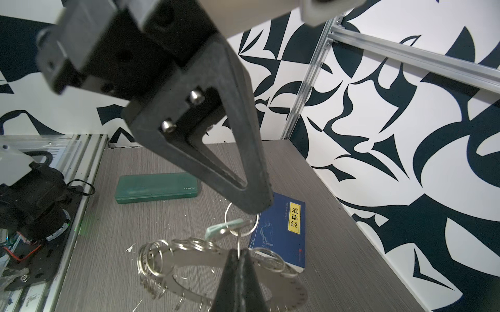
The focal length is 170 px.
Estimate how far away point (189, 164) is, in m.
0.094
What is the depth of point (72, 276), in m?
0.318
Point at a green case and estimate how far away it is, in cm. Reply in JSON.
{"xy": [141, 187], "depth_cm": 44.8}
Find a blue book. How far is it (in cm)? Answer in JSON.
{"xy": [278, 234], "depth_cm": 44.1}
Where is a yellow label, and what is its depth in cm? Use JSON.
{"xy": [294, 218], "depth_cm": 48.2}
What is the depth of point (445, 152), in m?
0.383
